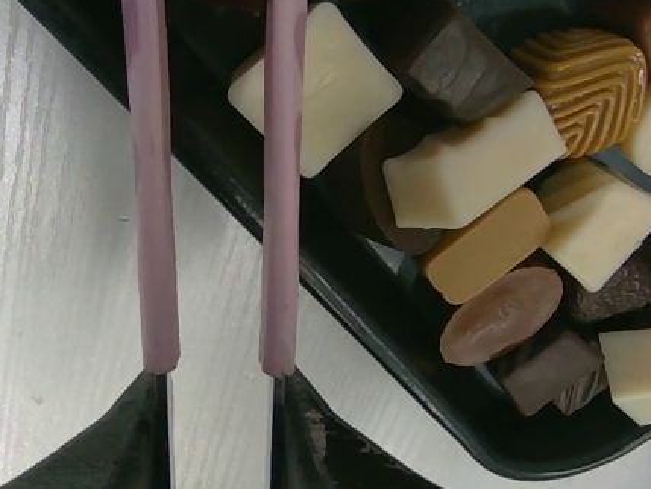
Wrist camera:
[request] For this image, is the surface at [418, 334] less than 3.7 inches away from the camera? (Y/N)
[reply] N.
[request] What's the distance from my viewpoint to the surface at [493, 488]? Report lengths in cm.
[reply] It's about 25.5 centimeters away.
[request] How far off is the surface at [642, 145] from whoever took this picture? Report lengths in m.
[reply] Maybe 0.168 meters.
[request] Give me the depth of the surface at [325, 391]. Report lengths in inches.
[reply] About 8.0 inches from the camera.
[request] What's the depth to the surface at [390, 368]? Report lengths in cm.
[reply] Estimated at 17.2 centimeters.
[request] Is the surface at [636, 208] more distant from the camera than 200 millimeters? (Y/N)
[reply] N.
